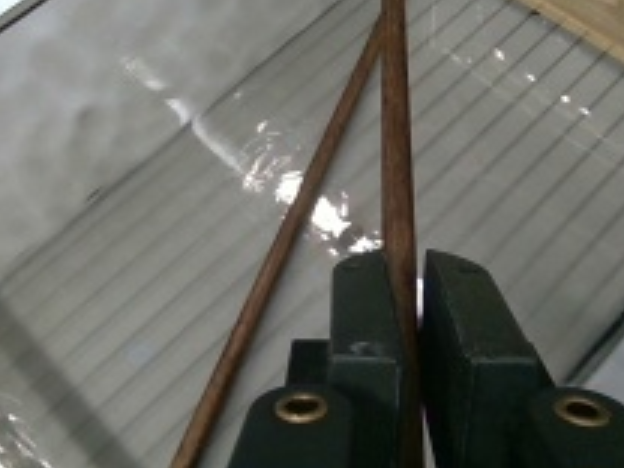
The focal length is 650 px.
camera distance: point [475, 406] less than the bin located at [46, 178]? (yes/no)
Yes
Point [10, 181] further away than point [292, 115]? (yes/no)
No
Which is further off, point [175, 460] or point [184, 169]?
Of point [175, 460] and point [184, 169], the one sitting further away is point [184, 169].
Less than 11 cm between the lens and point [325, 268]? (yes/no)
No
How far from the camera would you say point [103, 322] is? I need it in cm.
From the look of it, point [103, 322] is 20.6 cm from the camera.
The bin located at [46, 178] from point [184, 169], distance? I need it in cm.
Straight-line distance, the bin located at [46, 178] to point [184, 169]: 4.4 cm.
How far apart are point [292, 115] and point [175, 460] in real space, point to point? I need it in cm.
Point [175, 460] lies at a distance from point [292, 115] of about 12.0 cm.
